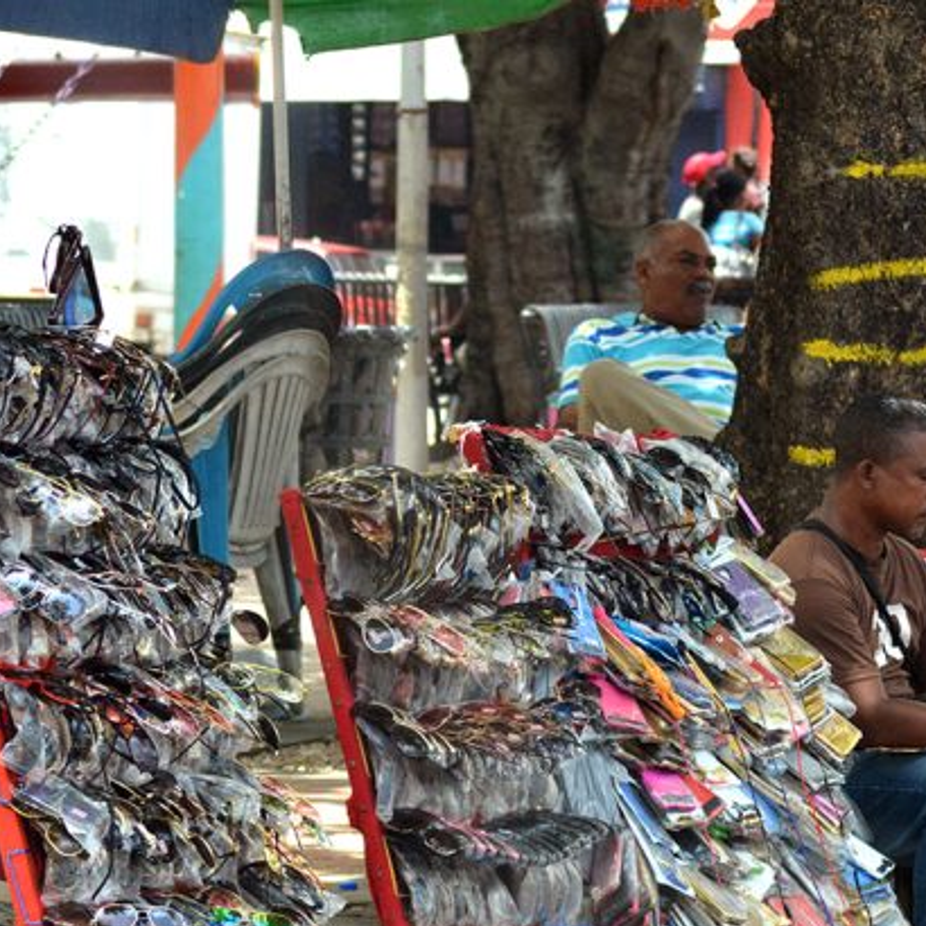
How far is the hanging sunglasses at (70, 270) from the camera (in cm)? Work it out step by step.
Opposite edges: (65, 224), (78, 329)
Real size: about 18.7 cm
Apparent size = sqrt((78 - 65)^2 + (329 - 224)^2) = 106 px
Focal length: about 6150 px
Depth = focal length * real size / apparent size = 6150 * 18.7 / 106 = 1085.0 cm
